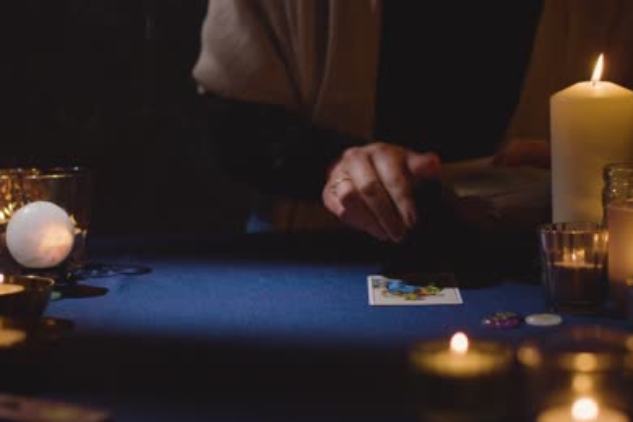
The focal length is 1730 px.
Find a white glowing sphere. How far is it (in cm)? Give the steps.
Position in the image: (39, 234)
Opposite edges: (8, 249), (72, 221)
Span in pixels = √((72 - 8)² + (249 - 221)²) = 70 px
Actual span ≈ 5.7 cm
Depth = focal length · actual span / span in pixels = 1730 · 5.7 / 70 = 140.9 cm
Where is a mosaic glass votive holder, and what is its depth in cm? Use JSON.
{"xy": [18, 195], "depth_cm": 147.1}
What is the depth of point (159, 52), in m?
2.204
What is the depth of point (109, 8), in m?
2.156
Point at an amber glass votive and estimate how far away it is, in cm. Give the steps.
Position in the image: (573, 266)
Opposite edges: (570, 223), (580, 314)
Span in pixels = √((580 - 570)² + (314 - 223)²) = 92 px
Actual span ≈ 6.8 cm
Depth = focal length · actual span / span in pixels = 1730 · 6.8 / 92 = 127.9 cm
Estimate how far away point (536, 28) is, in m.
1.870
